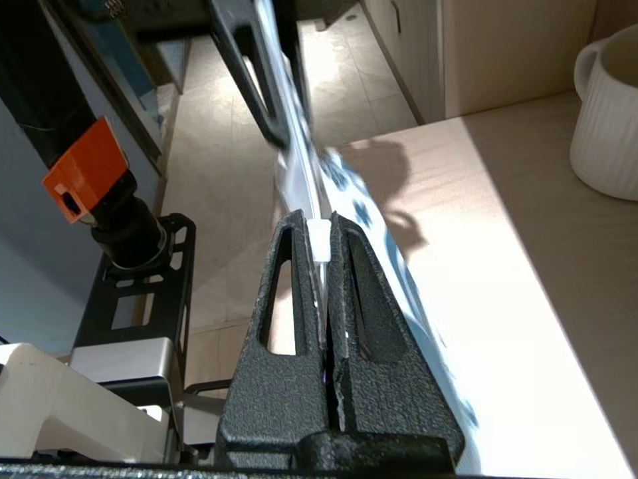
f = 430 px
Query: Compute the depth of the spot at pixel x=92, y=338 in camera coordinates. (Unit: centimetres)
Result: 56.0 cm
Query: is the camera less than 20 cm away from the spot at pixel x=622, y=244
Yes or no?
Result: no
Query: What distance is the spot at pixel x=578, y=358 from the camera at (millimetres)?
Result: 282 mm
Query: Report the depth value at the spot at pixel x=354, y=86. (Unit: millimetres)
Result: 2033 mm
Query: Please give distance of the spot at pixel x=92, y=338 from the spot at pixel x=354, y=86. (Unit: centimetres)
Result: 176.3 cm
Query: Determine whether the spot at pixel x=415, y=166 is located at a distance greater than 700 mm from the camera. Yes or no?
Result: no
